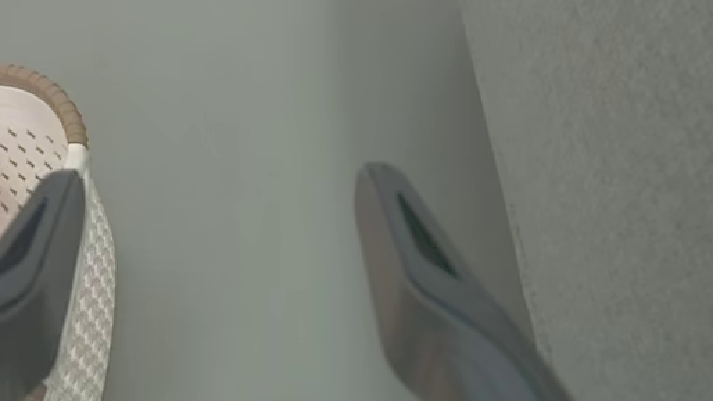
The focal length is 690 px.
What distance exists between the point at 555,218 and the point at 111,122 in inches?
14.13

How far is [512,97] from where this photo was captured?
0.311 m

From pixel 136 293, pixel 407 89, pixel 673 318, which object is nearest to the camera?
pixel 673 318

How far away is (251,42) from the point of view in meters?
0.555

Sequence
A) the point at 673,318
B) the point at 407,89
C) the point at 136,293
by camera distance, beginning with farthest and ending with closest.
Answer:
the point at 407,89, the point at 136,293, the point at 673,318

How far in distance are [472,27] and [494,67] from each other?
0.180 ft

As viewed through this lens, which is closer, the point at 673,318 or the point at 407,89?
the point at 673,318

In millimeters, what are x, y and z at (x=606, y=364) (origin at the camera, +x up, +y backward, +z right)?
(-50, -241, 75)

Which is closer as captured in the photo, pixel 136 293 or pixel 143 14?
pixel 136 293

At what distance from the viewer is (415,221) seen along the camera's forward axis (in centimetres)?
9.8

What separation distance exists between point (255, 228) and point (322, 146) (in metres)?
0.081

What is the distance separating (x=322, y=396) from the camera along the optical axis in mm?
423

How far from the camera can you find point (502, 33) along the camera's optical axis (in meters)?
0.316

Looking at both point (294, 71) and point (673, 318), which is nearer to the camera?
point (673, 318)

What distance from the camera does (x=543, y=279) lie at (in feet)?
0.962

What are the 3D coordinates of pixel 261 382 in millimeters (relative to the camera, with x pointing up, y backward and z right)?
(-111, -425, -58)

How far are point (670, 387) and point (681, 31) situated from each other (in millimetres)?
91

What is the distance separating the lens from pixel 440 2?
0.577 meters

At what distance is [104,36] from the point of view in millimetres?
555

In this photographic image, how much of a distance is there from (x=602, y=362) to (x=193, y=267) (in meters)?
0.283

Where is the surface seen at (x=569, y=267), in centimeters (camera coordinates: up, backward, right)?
(-2.2, -26.3, 7.1)

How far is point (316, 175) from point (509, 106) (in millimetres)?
204

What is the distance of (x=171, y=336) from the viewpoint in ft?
1.424
